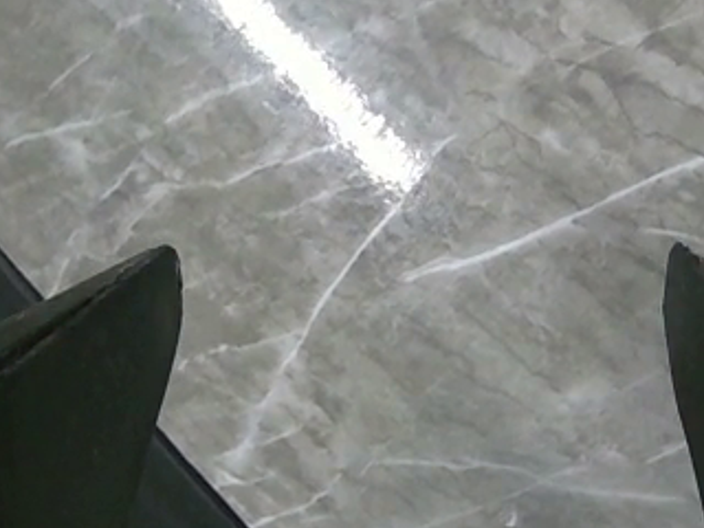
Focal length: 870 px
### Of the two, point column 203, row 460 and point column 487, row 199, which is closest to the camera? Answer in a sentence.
Point column 487, row 199 is closer.

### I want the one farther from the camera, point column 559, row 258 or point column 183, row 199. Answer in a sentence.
Point column 183, row 199 lies farther out.

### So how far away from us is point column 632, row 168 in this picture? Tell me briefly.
24.9 cm.

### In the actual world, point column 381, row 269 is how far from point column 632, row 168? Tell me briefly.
Looks like 8.6 cm.

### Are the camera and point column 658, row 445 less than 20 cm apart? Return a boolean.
False

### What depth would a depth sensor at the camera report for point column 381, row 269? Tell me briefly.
Roughly 28.2 cm from the viewpoint.

